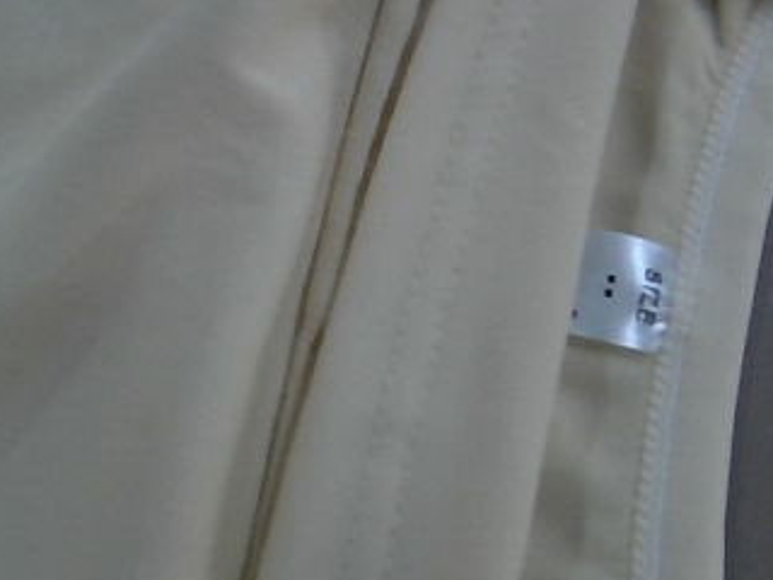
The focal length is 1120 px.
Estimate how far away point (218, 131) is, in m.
0.189
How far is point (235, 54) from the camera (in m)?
0.193
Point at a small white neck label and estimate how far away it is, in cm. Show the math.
Pixel: (624, 271)
Opposite edges: (614, 343), (635, 237)
Apparent size = √((635 − 614)² + (343 − 237)²) = 108 px
Real size ≈ 2.0 cm
Depth = focal length × real size / apparent size = 1120 × 2.0 / 108 = 20.7 cm
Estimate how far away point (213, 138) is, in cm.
18.9
